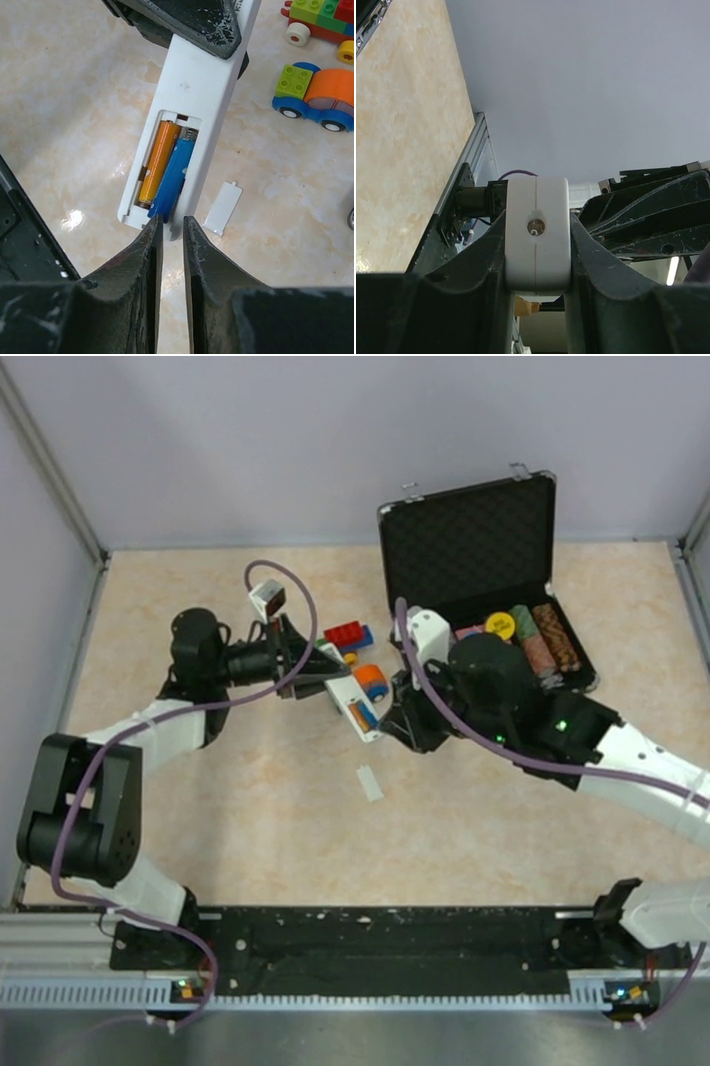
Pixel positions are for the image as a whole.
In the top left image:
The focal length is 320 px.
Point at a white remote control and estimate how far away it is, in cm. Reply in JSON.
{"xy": [202, 89], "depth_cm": 15.5}
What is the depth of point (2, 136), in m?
0.469
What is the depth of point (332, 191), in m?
0.352
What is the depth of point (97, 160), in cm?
42.6
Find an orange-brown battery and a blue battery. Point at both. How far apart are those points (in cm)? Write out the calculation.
Orange-brown battery: pixel (158, 159), depth ≈ 15.9 cm
Blue battery: pixel (174, 173), depth ≈ 15.5 cm
Gap in the image plane ≈ 1.1 cm
Depth gap = 15.9 − 15.5 = 0.4 cm
Straight-line distance = √(gap in the image plane² + depth gap²) = √(1.1² + 0.4²) = 1.2 cm
